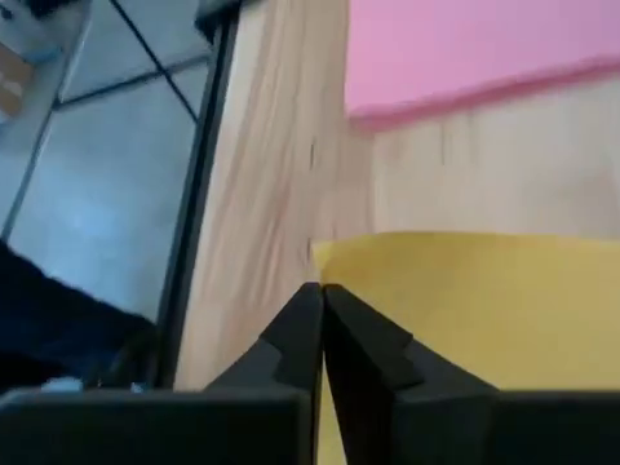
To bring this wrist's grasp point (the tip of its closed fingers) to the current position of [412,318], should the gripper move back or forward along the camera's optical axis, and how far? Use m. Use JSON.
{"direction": "forward", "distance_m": 0.051}

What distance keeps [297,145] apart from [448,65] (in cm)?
8.2

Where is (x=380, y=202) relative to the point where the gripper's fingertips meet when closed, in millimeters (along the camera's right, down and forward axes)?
(26, -32, 80)

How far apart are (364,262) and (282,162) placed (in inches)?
3.04

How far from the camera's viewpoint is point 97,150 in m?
1.60

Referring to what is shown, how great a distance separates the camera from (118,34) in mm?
1909

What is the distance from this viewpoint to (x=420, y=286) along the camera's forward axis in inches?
6.45

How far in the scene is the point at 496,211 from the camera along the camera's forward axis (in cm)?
16.8

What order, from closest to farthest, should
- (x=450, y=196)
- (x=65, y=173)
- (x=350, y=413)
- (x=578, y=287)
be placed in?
1. (x=350, y=413)
2. (x=578, y=287)
3. (x=450, y=196)
4. (x=65, y=173)

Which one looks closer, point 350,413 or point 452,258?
point 350,413

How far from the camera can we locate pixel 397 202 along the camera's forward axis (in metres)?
0.19

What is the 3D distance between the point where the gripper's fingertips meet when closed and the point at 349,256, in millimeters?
73

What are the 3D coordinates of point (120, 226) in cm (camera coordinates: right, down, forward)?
(-63.0, -2.0, 136.3)

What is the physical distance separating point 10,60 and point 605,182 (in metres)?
2.58

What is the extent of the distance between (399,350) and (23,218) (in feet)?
6.39

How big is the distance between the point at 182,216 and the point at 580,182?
188 millimetres

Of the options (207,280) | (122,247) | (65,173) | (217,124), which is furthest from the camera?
(65,173)

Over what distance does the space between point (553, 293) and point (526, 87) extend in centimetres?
9.0

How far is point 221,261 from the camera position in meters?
0.21

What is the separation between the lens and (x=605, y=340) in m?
0.14

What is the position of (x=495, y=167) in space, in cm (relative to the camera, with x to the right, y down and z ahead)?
(7.5, -2.7, 17.5)

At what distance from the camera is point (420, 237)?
6.75 inches

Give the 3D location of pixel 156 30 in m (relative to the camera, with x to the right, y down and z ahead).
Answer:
(-0.641, -0.845, 1.718)

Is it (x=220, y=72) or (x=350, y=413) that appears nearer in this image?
(x=350, y=413)

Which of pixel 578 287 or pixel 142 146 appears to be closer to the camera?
pixel 578 287

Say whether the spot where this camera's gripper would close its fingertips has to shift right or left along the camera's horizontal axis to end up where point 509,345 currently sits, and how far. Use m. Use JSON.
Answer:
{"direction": "right", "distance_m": 0.063}

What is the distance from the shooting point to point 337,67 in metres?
0.23
